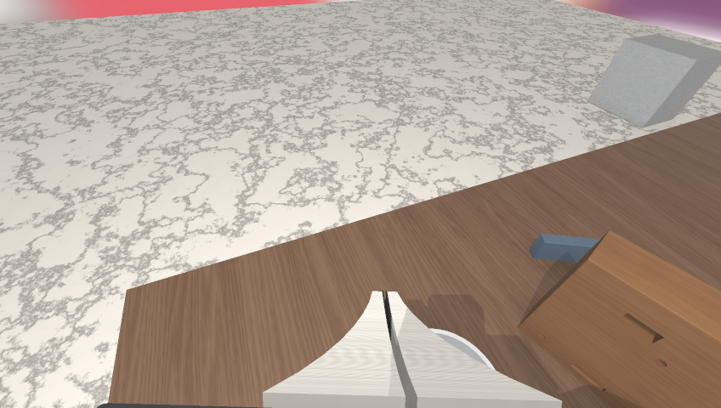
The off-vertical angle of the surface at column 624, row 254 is 90°.
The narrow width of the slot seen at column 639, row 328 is 1.0 centimetres.
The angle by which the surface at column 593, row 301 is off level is 90°.
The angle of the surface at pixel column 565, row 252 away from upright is 0°.
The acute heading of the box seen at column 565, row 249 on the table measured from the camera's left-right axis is 6°.
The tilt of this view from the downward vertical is 45°.
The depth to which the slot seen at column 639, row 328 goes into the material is 0.8 centimetres.
